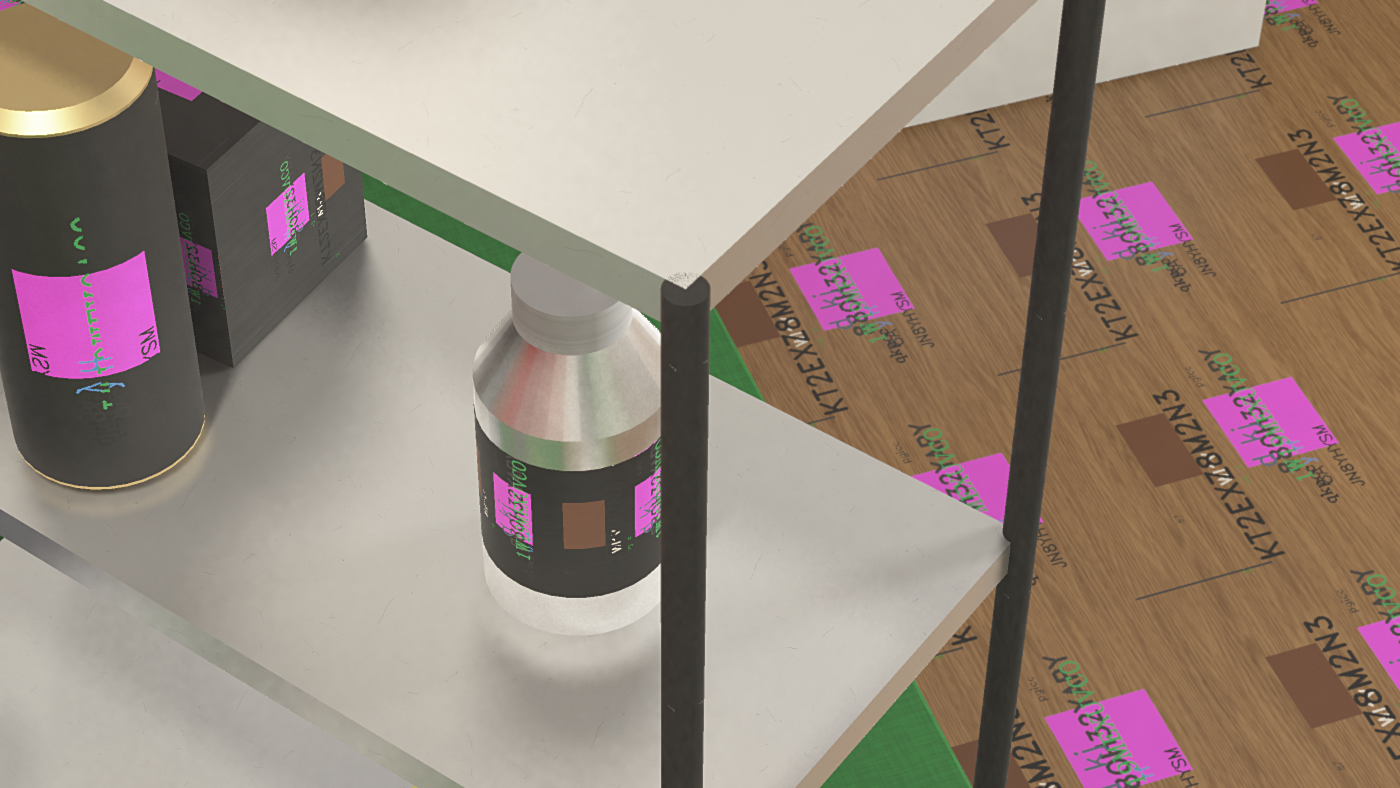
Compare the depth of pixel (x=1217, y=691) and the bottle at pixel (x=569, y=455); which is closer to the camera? the bottle at pixel (x=569, y=455)
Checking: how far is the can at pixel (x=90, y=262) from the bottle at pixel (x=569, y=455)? ~134 millimeters
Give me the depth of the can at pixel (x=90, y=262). ~784 millimeters
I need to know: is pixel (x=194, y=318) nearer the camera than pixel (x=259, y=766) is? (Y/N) Y
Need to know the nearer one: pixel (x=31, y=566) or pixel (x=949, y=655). pixel (x=31, y=566)
